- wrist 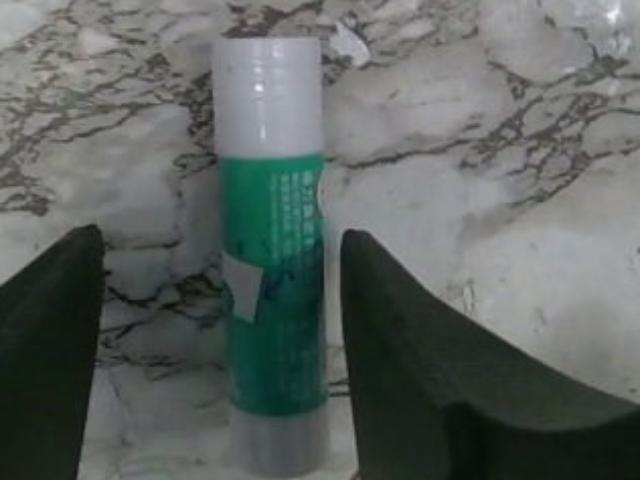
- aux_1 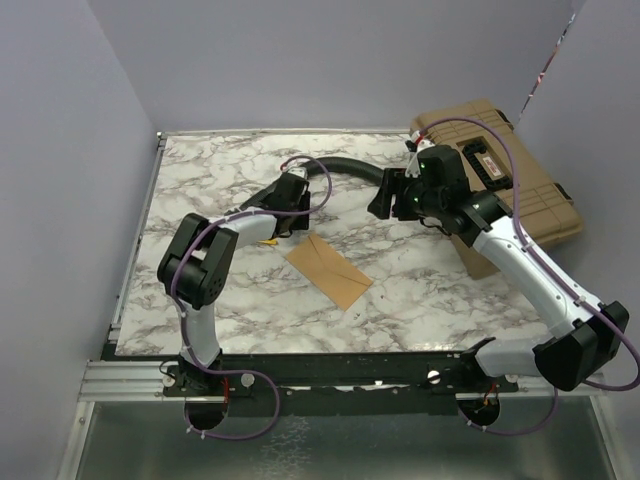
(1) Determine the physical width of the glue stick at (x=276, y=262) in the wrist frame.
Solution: 0.018 m
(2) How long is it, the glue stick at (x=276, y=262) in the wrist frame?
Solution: 0.081 m
